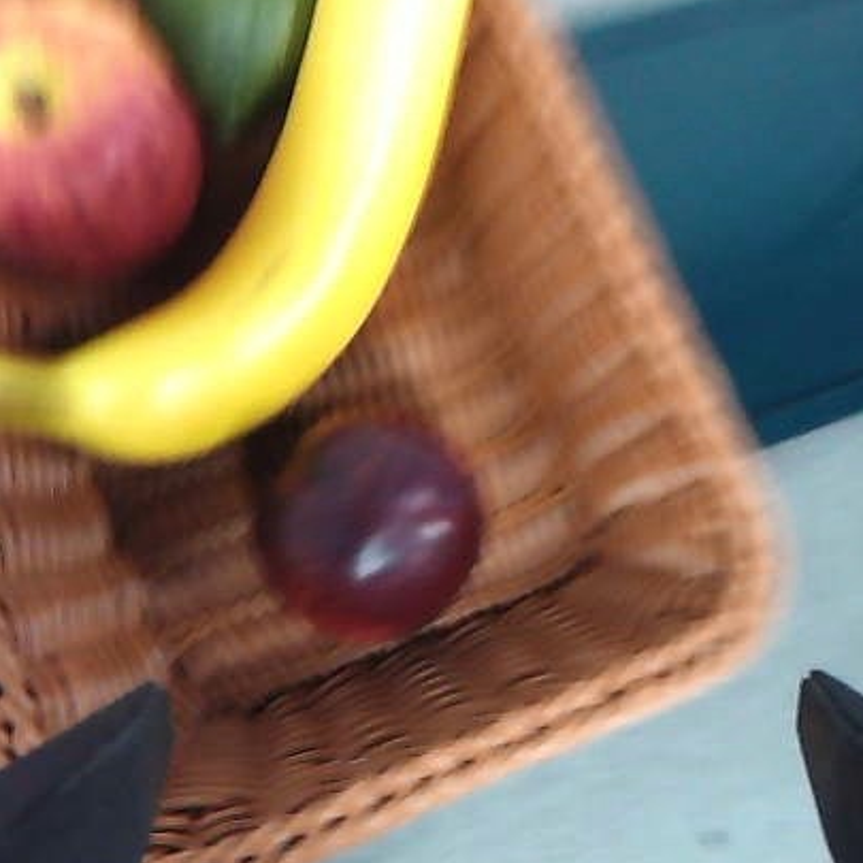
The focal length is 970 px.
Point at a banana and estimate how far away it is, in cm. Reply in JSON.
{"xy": [271, 256], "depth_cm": 25.9}
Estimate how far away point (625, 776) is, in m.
0.29
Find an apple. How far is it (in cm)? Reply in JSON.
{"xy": [50, 120], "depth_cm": 23.4}
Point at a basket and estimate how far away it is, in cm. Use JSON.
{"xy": [644, 448], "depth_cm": 27.1}
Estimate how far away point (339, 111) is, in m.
0.26
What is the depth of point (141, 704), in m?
0.11
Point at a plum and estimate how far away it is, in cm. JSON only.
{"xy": [369, 531], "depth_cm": 22.8}
